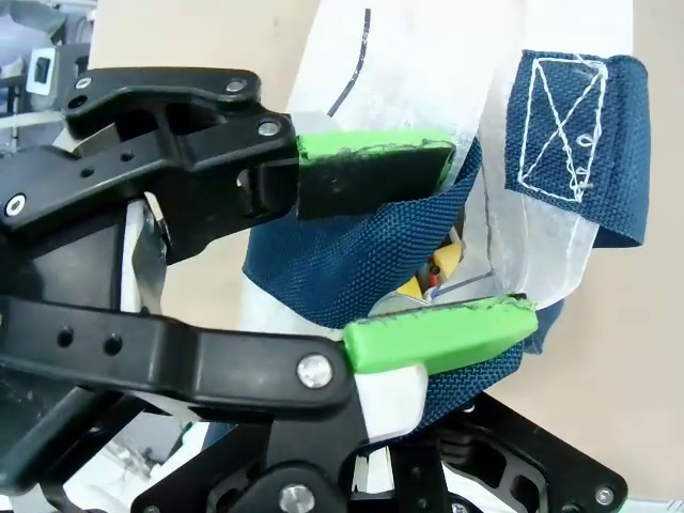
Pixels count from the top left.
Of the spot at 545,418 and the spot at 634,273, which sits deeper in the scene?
the spot at 545,418
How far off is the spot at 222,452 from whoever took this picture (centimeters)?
8.7 centimeters
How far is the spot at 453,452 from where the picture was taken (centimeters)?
9.7 centimeters
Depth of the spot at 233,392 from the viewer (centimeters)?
6.6 centimeters
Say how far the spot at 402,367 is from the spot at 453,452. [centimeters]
4.3 centimeters
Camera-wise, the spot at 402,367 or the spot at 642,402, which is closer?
the spot at 402,367
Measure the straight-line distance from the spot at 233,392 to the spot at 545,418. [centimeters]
39.5 centimeters
